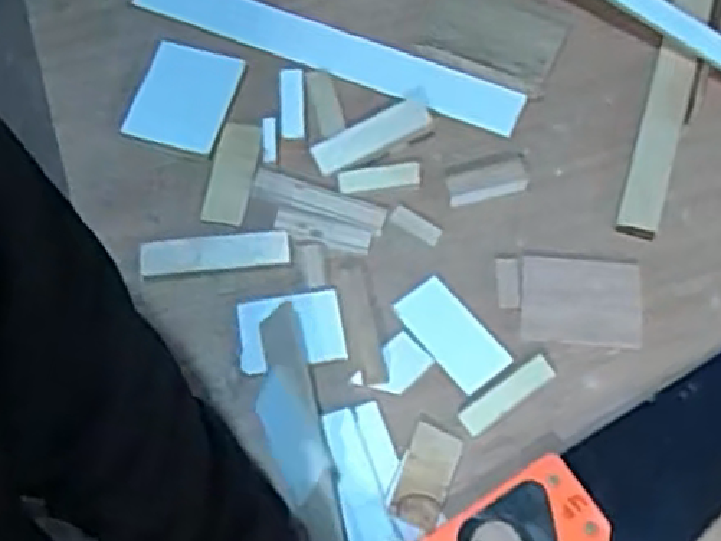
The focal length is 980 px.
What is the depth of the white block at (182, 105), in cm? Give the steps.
Edges: (201, 49), (162, 146)
True span ~ 8.6 cm
Span in pixels = sqrt((201 - 162)**2 + (146 - 49)**2) = 105 px
Distance = focal length * true span / span in pixels = 980 * 8.6 / 105 = 80.3 cm
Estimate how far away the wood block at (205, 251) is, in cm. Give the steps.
Edges: (138, 261), (290, 246)
True span ~ 11.4 cm
Span in pixels = sqrt((290 - 138)**2 + (261 - 246)**2) = 153 px
Distance = focal length * true span / span in pixels = 980 * 11.4 / 153 = 73.0 cm
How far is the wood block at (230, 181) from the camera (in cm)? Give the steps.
Edges: (243, 123), (222, 225)
True span ~ 8.2 cm
Span in pixels = sqrt((243 - 222)**2 + (225 - 123)**2) = 104 px
Distance = focal length * true span / span in pixels = 980 * 8.2 / 104 = 77.3 cm
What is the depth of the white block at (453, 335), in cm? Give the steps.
Edges: (409, 291), (492, 379)
True span ~ 8.9 cm
Span in pixels = sqrt((492 - 409)**2 + (379 - 291)**2) = 121 px
Distance = focal length * true span / span in pixels = 980 * 8.9 / 121 = 72.1 cm
